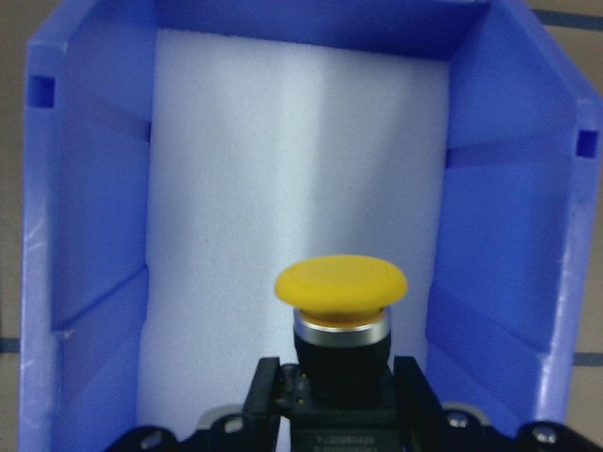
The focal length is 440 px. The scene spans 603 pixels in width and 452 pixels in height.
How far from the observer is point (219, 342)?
0.861 feet

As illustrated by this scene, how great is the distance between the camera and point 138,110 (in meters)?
0.22

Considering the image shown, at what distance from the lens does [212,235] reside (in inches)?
10.10

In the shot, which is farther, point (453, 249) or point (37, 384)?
point (453, 249)

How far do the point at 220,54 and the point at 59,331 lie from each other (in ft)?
0.56

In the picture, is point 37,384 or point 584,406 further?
point 584,406

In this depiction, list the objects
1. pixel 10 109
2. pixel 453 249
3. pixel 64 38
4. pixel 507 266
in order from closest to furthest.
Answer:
pixel 64 38
pixel 507 266
pixel 453 249
pixel 10 109

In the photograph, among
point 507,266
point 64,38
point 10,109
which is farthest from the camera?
point 10,109

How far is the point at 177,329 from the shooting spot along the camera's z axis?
259 mm

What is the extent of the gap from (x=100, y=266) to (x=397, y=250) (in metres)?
0.17

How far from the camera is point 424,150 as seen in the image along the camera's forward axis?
10.37 inches

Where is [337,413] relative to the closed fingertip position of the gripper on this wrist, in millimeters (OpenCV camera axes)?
(-2, -6, -40)

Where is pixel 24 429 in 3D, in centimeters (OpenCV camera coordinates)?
(-9.6, 7.0, 14.9)

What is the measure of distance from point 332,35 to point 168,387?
0.742 ft

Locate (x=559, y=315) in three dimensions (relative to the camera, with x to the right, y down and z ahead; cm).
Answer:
(9.7, 3.4, 16.6)

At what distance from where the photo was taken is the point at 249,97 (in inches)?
9.93

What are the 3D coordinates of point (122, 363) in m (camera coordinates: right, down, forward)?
(-0.092, 0.070, 0.224)

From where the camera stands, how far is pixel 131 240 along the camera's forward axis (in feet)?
0.74

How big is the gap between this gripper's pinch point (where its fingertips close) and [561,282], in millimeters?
93

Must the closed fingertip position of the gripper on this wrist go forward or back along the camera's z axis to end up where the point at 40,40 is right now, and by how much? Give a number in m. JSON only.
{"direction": "back", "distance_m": 0.020}

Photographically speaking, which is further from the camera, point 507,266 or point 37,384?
point 507,266

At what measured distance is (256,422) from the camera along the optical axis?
11.4 cm

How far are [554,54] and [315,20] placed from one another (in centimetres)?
12.0

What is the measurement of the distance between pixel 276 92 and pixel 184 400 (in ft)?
0.63

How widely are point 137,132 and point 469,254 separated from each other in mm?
184

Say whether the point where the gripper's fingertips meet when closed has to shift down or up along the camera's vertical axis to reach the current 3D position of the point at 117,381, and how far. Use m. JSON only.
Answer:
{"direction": "down", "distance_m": 0.020}

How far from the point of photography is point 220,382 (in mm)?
265
